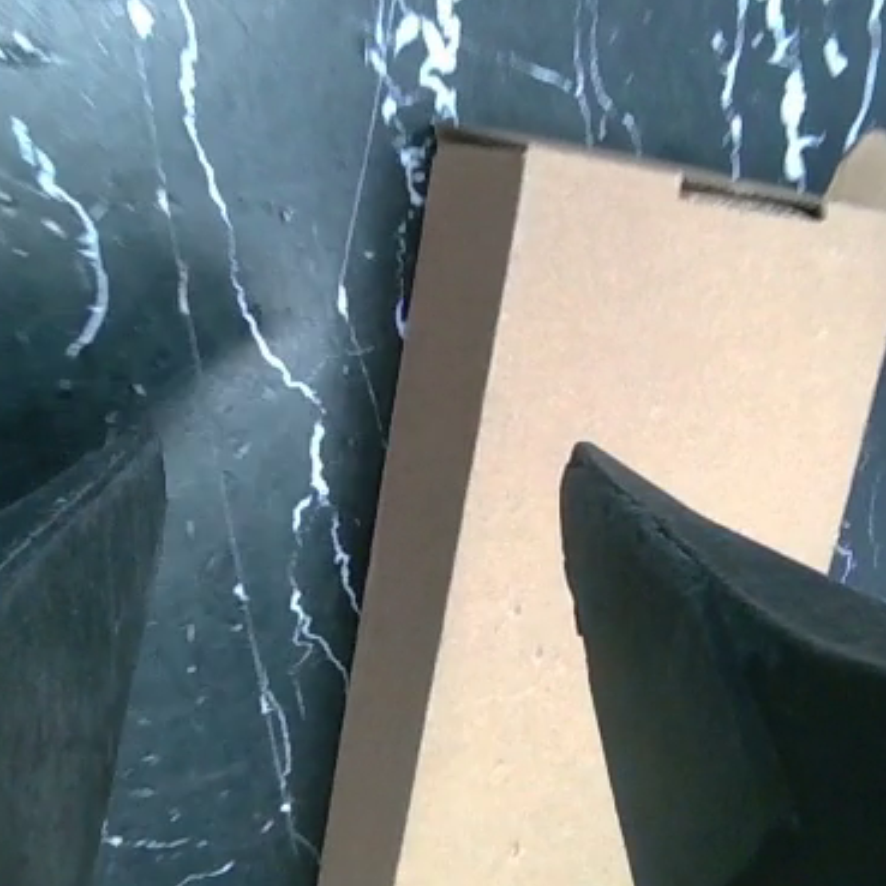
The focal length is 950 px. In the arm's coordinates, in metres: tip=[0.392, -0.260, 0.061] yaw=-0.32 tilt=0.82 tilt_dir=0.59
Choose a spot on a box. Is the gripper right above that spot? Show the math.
Box: at (678, 318)
Going straight down, the gripper lands at: (243, 394)
Error right in the image ≈ 0.083 m
Error up in the image ≈ 0.011 m
Image right, in the arm's axes = (cos(yaw), sin(yaw)) = (cos(-0.32), sin(-0.32)) = (0.949, -0.315)
Image up, in the arm's axes = (-sin(yaw), cos(yaw)) = (0.315, 0.949)
Move = error right * image right + error up * image up = 0.083 * (0.949, -0.315) + 0.011 * (0.315, 0.949) = (0.082, -0.016) m
Goal = tip + move = (0.392, -0.260) + (0.082, -0.016) = (0.474, -0.276) m
Distance to move = sqrt(0.082^2 + (-0.016)^2) = 0.084 m
Lined up (within 0.02 m)? 0.084 >= 0.02, so no
